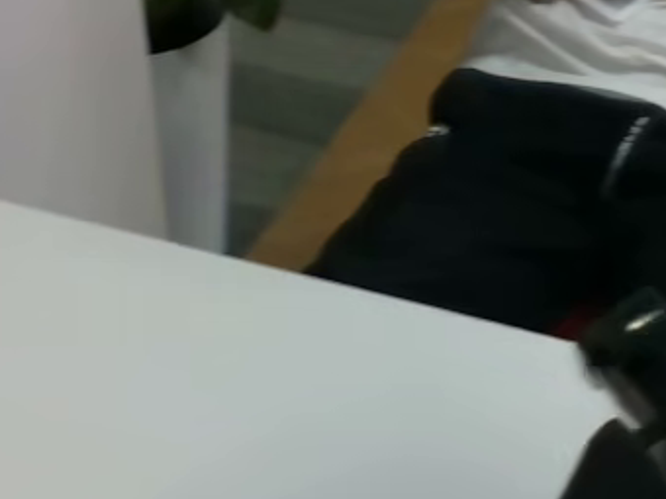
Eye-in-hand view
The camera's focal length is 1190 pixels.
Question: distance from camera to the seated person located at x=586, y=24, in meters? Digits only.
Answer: 0.90

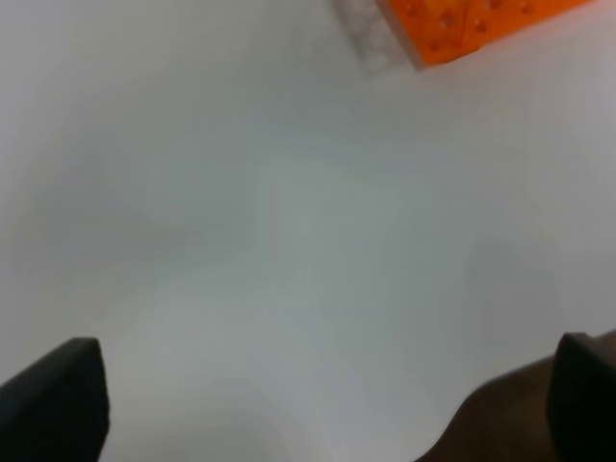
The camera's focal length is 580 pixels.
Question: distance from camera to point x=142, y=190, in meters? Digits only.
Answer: 0.35

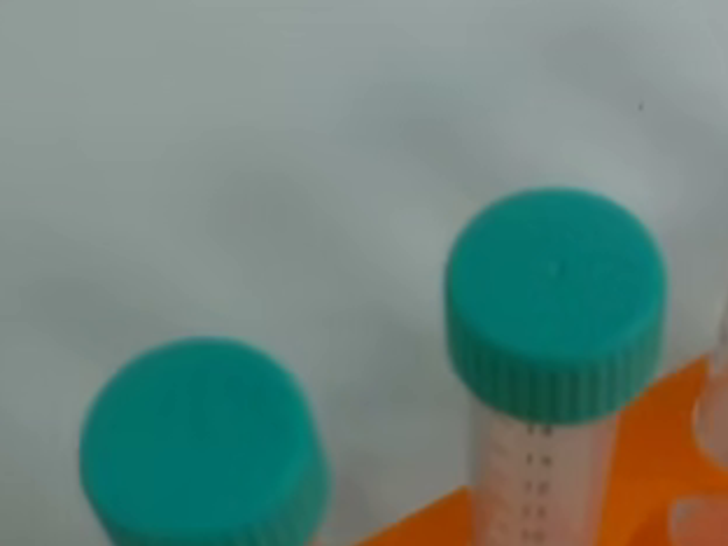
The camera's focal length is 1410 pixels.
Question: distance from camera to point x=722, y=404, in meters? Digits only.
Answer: 0.20

